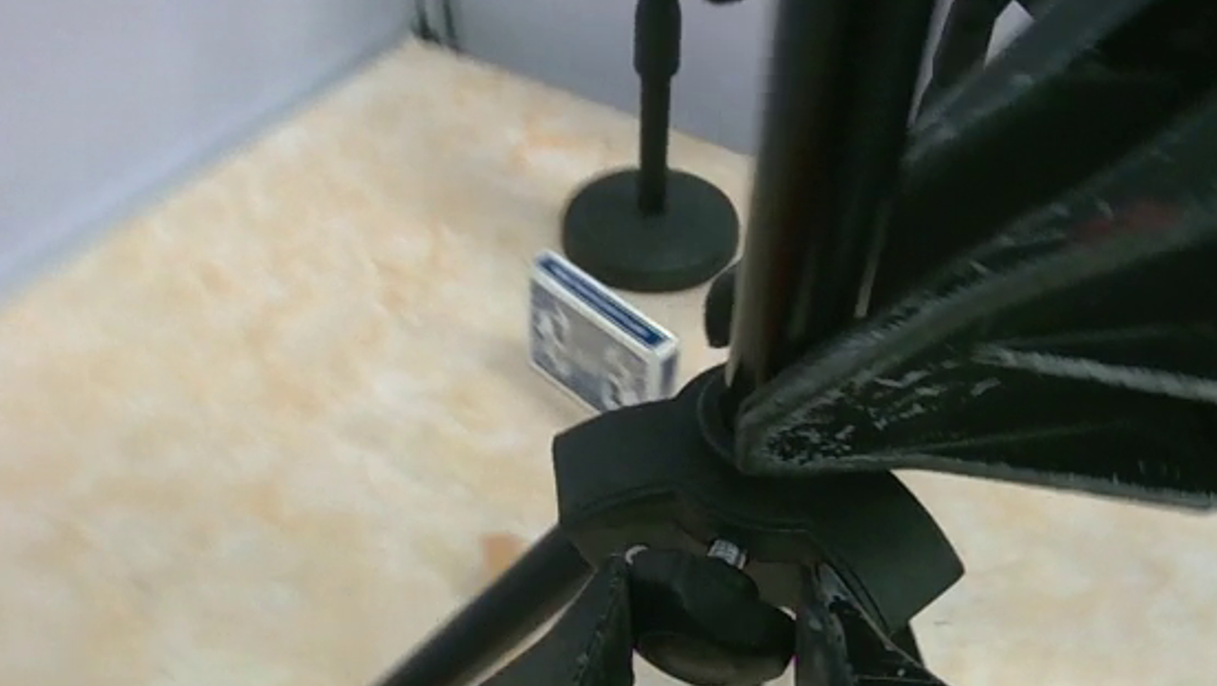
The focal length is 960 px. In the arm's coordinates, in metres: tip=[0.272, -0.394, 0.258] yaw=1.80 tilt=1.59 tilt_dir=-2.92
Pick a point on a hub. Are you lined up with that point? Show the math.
Hub: at (651, 475)
Going straight down, the gripper lands at: (718, 587)
Offset right in the image ≈ -0.011 m
Offset up in the image ≈ 0.015 m
Image right, in the arm's axes = (cos(yaw), sin(yaw)) = (cos(1.80), sin(1.80)) = (-0.227, 0.974)
Image up, in the arm's axes = (-sin(yaw), cos(yaw)) = (-0.974, -0.227)
Move = offset right × image right + offset up × image up = -0.011 × (-0.227, 0.974) + 0.015 × (-0.974, -0.227) = (-0.012, -0.014) m
Target = tip + move = (0.272, -0.394) + (-0.012, -0.014) = (0.260, -0.408) m
Distance to move = √((-0.012)² + (-0.014)²) = 0.018 m
Lined up (within 0.02 m)? 0.018 < 0.02, so yes
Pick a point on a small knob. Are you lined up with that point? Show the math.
Small knob: at (713, 629)
Going straight down, the gripper lands at: (718, 587)
Offset right in the image ≈ 0.000 m
Offset up in the image ≈ -0.010 m
Image right, in the arm's axes = (cos(yaw), sin(yaw)) = (cos(1.80), sin(1.80)) = (-0.227, 0.974)
Image up, in the arm's axes = (-sin(yaw), cos(yaw)) = (-0.974, -0.227)
Move = offset right × image right + offset up × image up = 0.000 × (-0.227, 0.974) + (-0.010) × (-0.974, -0.227) = (0.010, 0.002) m
Target = tip + move = (0.272, -0.394) + (0.010, 0.002) = (0.282, -0.392) m
Distance to move = √(0.010² + 0.002²) = 0.010 m
Lined up (within 0.02 m)? 0.010 < 0.02, so yes
